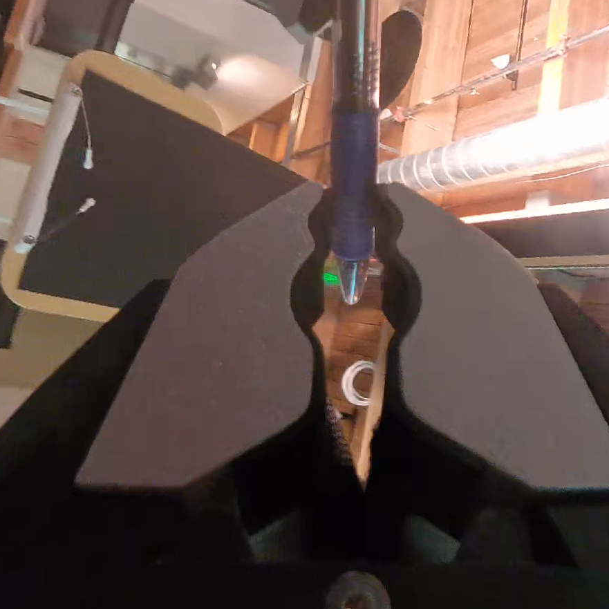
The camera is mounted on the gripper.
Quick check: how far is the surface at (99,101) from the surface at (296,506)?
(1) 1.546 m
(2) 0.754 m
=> (2)
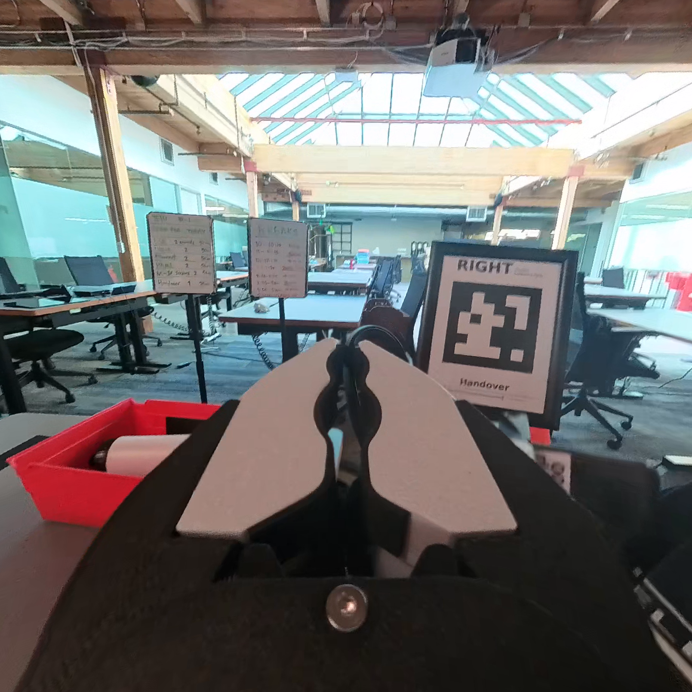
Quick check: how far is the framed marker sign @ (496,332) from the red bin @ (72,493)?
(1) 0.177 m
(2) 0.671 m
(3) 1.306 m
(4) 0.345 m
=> (2)
